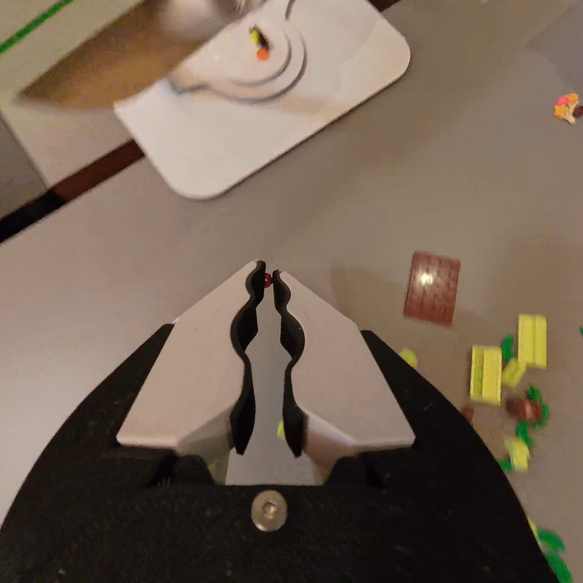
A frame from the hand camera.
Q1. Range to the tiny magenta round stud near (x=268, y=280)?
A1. 122mm

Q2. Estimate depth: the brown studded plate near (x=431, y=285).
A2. 221mm

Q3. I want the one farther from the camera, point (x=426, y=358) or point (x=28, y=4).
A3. point (x=426, y=358)

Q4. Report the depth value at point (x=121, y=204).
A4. 223mm

